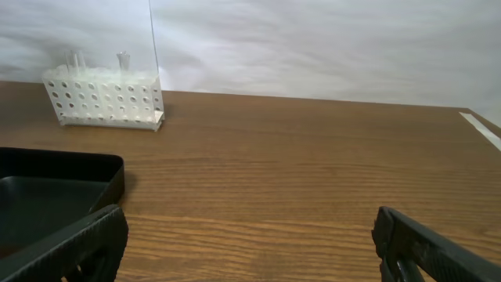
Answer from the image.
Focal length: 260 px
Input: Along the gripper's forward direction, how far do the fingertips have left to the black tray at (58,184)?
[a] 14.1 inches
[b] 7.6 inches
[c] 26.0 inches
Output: b
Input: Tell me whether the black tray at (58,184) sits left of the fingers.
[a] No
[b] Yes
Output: b
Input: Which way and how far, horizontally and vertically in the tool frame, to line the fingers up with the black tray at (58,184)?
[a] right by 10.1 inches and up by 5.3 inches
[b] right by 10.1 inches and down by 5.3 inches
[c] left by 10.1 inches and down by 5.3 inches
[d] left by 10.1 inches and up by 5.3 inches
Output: c
